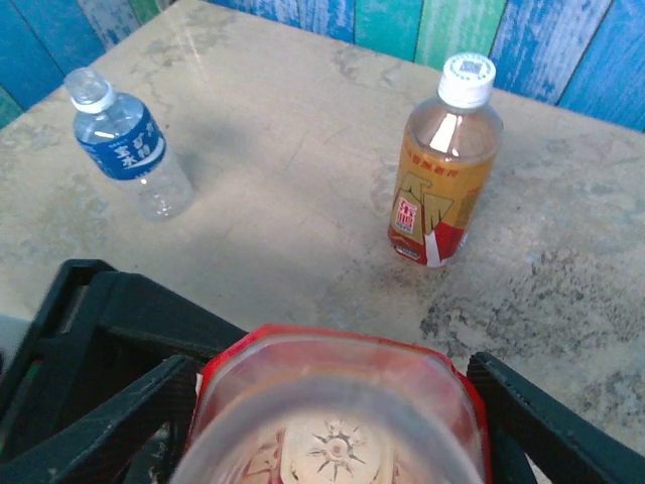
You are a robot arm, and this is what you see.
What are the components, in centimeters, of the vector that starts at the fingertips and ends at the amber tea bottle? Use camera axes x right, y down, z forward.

(8.1, -10.1, 15.1)

